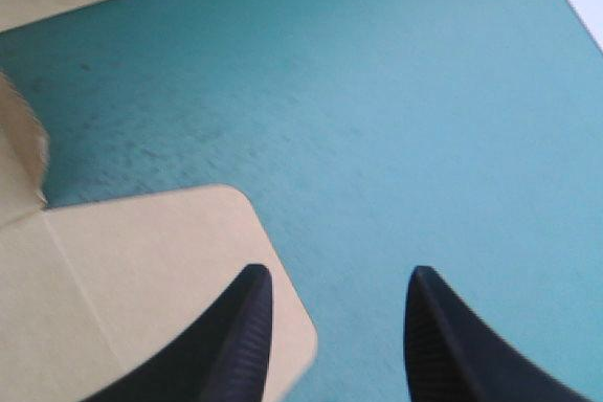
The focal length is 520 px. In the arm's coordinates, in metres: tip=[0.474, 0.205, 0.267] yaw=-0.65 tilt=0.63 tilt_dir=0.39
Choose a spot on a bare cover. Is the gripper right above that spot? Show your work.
Bare cover: at (178, 264)
Going straight down, the gripper lands at: (219, 272)
Offset right in the image ≈ -0.023 m
Offset up in the image ≈ 0.004 m
Image right, in the arm's axes = (cos(yaw), sin(yaw)) = (cos(-0.65), sin(-0.65)) = (0.796, -0.605)
Image up, in the arm's axes = (-sin(yaw), cos(yaw)) = (0.605, 0.796)
Move = offset right * image right + offset up * image up = -0.023 * (0.796, -0.605) + 0.004 * (0.605, 0.796) = (-0.016, 0.017) m
New position = tip + move = (0.474, 0.205) + (-0.016, 0.017) = (0.458, 0.222) m
Distance to move = sqrt((-0.016)^2 + 0.017^2) = 0.023 m
Lined up (within 0.02 m)? 0.023 >= 0.02, so no
